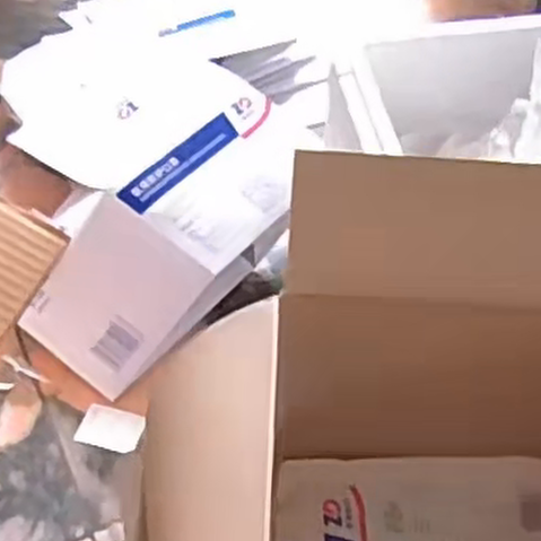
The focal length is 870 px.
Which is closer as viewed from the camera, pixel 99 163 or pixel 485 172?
pixel 485 172

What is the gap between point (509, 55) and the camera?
91.1 centimetres

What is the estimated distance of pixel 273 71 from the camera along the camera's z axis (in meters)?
1.272

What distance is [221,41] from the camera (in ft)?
4.117

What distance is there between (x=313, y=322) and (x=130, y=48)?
923 millimetres

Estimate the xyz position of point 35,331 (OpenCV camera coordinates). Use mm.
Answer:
(-271, 72, 1029)

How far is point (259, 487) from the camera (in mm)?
354

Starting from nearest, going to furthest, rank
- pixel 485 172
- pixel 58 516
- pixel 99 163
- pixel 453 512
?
1. pixel 485 172
2. pixel 453 512
3. pixel 58 516
4. pixel 99 163

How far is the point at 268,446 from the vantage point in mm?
365

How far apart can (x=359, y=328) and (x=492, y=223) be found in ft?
0.284

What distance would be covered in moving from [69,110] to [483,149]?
573 mm

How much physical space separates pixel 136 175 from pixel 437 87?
374mm

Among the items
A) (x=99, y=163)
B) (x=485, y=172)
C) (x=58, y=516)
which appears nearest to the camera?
(x=485, y=172)

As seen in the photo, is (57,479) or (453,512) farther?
(57,479)

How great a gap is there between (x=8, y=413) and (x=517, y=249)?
70.8 centimetres

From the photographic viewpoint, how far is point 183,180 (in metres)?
1.056

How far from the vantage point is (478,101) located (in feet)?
3.061

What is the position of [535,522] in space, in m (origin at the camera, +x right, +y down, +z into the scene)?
(0.161, 0.153, 0.508)

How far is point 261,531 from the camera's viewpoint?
341mm

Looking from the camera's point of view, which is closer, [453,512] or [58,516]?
[453,512]

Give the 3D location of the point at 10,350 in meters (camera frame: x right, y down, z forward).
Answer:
(-0.296, 0.093, 1.020)

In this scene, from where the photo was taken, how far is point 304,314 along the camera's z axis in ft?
1.469

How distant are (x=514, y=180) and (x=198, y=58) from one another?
0.858m
